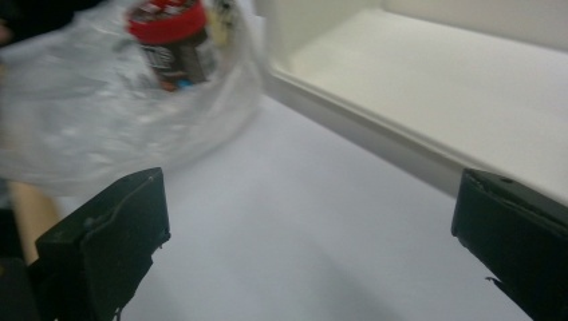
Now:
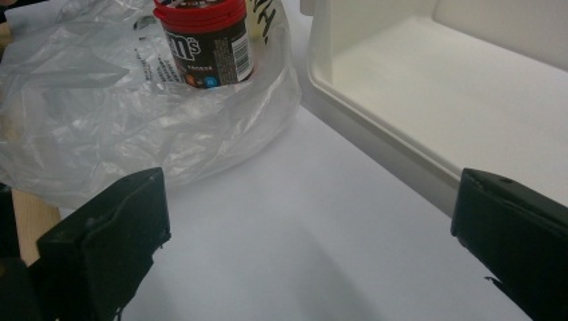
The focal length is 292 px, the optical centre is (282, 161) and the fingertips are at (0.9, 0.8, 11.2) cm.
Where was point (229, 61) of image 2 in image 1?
[195, 64]
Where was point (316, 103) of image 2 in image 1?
[278, 90]
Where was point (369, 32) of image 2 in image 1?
[325, 27]
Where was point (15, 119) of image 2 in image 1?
[10, 131]
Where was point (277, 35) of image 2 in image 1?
[237, 36]
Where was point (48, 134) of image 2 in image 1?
[42, 141]
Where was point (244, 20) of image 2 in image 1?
[205, 27]
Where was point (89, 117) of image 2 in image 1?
[76, 123]
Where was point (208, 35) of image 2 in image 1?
[175, 43]
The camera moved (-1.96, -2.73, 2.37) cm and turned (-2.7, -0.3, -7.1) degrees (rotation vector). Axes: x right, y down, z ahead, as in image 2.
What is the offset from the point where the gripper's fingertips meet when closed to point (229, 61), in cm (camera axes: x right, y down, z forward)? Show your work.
Same point in image 1: (195, 64)
Lens distortion: small
With the camera's turn undone = (195, 64) rotated by (2.7, 0.3, 7.1) degrees = (209, 38)
Shift in y = 38 - 61 = -23 px
Pixels from centre = 38 - 161 = -123 px
Depth = (focal length * move down - pixels from centre * move ahead) / shift = (292 * (-2.73) - (-123) * 2.37) / (-23) = (-797.16 - (-291.51)) / (-23) = -505.65 / (-23) = 22.0 cm
Right of the camera = (x - centre x) * depth / focal length = (229 - 282) * 22.0 / 292 = -4.0 cm
Down from the camera = (y - centre y) * depth / focal length = (61 - 161) * 22.0 / 292 = -7.5 cm
Offset = (right, down, depth) - fingertips = (-4.0, -7.5, 22.0) - (0.9, 0.8, 11.2) = (-4.9, -8.3, 10.8) cm
Between the fingers? no
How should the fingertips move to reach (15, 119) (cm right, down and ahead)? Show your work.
Same point in image 1: (10, 131)
Lens distortion: small
With the camera's turn undone = (10, 131) rotated by (2.7, 0.3, 7.1) degrees = (17, 84)
Shift in y = 84 - 119 = -35 px
Pixels from centre = 84 - 161 = -77 px
Depth = (focal length * move down - pixels from centre * move ahead) / shift = (292 * (-2.73) - (-77) * 2.37) / (-35) = (-797.16 - (-182.49)) / (-35) = -614.67 / (-35) = 17.6 cm
Right of the camera ≈ -16.3 cm
Down from the camera ≈ -2.5 cm
Offset = (right, down, depth) - fingertips = (-16.3, -2.5, 17.6) - (0.9, 0.8, 11.2) = (-17.2, -3.3, 6.4) cm
Between the fingers? no
